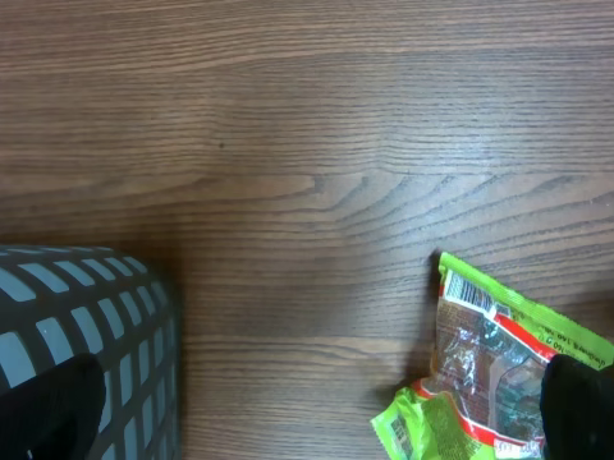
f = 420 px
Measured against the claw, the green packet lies right.
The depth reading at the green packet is 27.2cm.
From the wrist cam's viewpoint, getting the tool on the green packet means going down.
